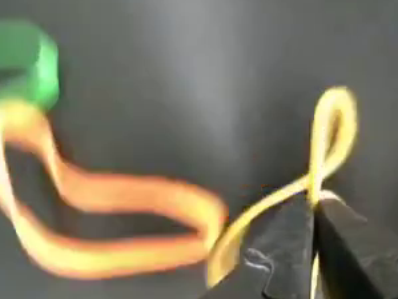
Operator: camera distance: point (11, 292) less than point (390, 158)? Yes or no?
Robot: no
Operator: What's the distance to point (125, 258) from the camera position? Roughly is fine.
Robot: Depth: 137 mm.
Operator: Distance, point (128, 294) to point (390, 158)? Roughly is fine.
Robot: 90 mm
